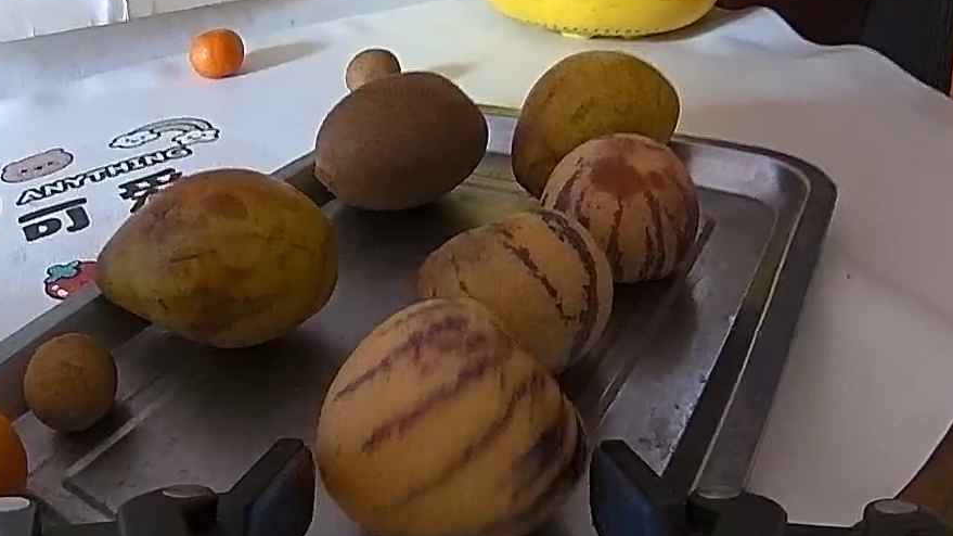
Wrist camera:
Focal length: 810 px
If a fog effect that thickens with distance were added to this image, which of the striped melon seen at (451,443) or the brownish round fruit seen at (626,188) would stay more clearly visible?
the striped melon
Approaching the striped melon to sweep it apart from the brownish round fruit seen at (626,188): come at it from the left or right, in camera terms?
right
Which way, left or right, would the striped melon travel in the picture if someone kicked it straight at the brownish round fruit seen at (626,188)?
right
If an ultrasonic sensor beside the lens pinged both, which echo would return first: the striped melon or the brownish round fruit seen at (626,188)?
the striped melon
